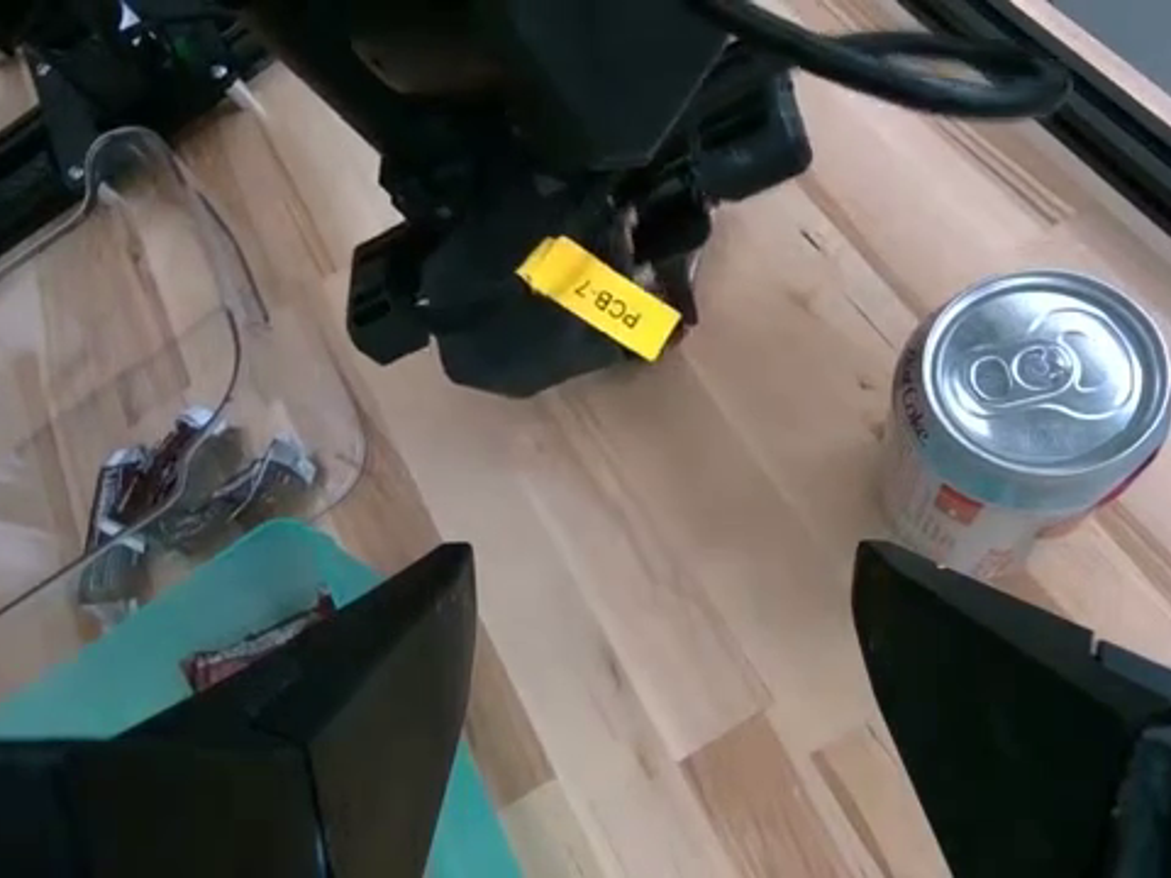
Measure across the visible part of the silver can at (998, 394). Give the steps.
Real size: about 6.1 cm
Edge pixels: (935, 309), (1086, 514)
Size in pixels = sqrt((1086 - 935)^2 + (514 - 309)^2) = 255 px
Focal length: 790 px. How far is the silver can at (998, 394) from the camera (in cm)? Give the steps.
Depth = focal length * real size / size in pixels = 790 * 6.1 / 255 = 18.9 cm
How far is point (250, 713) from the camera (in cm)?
6.1
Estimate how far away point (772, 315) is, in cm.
34.7
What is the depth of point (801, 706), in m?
0.293
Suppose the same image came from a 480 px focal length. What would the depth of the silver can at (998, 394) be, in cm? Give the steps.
Depth = focal length * real size / size in pixels = 480 * 6.1 / 255 = 11.5 cm
